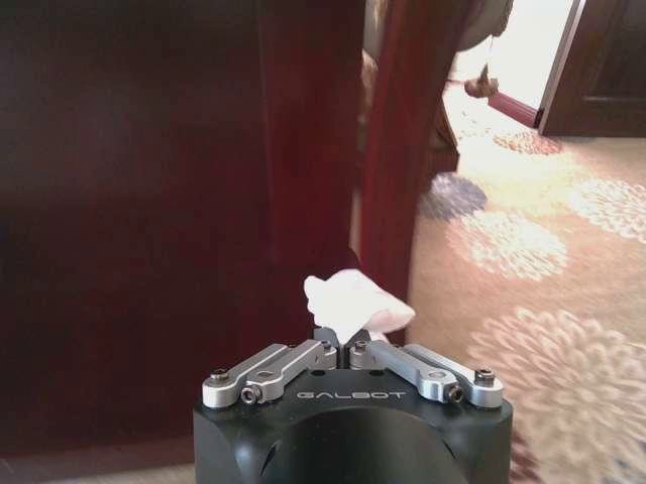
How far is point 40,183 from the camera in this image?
0.775 meters

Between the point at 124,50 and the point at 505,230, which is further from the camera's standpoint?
the point at 505,230

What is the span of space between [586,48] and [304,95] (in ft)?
5.089

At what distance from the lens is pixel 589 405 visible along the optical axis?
2.377ft

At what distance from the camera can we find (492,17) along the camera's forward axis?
3.378ft

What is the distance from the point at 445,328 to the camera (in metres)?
0.884

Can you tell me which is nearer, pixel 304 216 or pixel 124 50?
pixel 124 50

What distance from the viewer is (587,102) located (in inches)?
69.68

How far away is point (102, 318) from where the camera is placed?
80.0 centimetres

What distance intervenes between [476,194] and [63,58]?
1.228 meters

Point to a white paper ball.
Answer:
[354,304]

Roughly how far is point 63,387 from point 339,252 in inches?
24.26

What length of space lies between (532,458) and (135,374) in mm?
690

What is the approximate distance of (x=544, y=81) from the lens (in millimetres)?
1789

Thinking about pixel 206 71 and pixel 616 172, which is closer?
pixel 206 71

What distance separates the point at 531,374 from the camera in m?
0.782

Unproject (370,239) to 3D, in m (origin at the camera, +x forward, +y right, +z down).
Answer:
(0.509, 0.067, -0.006)

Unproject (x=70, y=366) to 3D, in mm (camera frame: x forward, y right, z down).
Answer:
(712, -453, 223)
